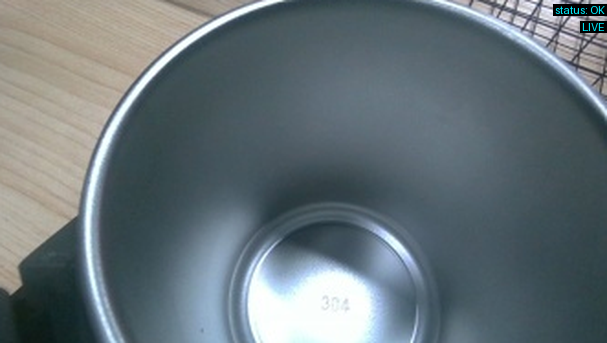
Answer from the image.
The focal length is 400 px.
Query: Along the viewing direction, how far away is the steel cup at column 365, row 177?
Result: 11.8 centimeters
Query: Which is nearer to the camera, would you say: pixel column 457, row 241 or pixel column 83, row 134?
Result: Pixel column 457, row 241
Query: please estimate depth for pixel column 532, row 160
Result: 8.3 centimeters
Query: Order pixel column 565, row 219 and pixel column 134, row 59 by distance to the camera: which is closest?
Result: Pixel column 565, row 219
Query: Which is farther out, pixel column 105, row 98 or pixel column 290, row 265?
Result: Pixel column 105, row 98
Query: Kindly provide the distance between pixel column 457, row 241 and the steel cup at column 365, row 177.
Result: 3.1 centimeters
